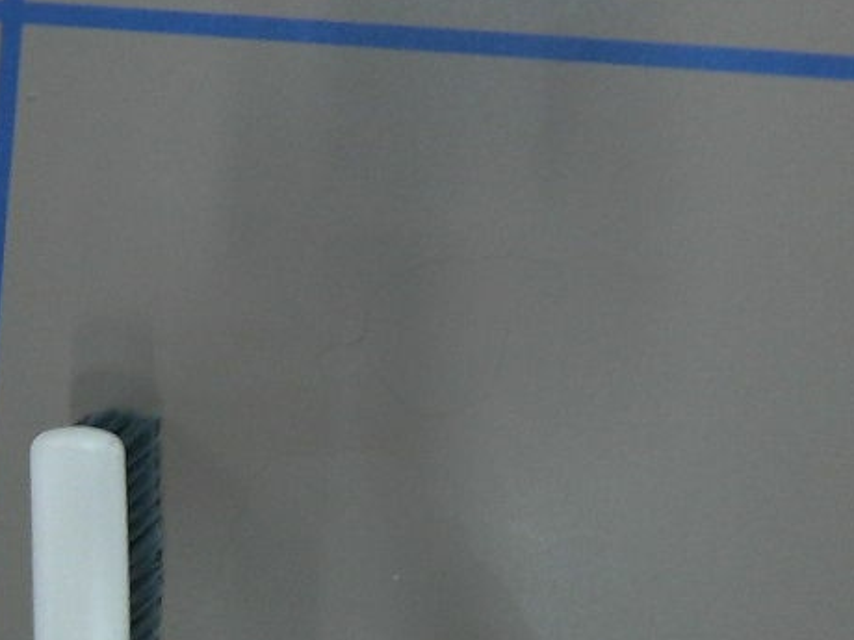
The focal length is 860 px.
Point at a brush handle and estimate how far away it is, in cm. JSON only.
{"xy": [77, 462], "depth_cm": 33.5}
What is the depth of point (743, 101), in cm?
35.7
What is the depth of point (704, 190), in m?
0.360
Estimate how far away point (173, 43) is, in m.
0.381
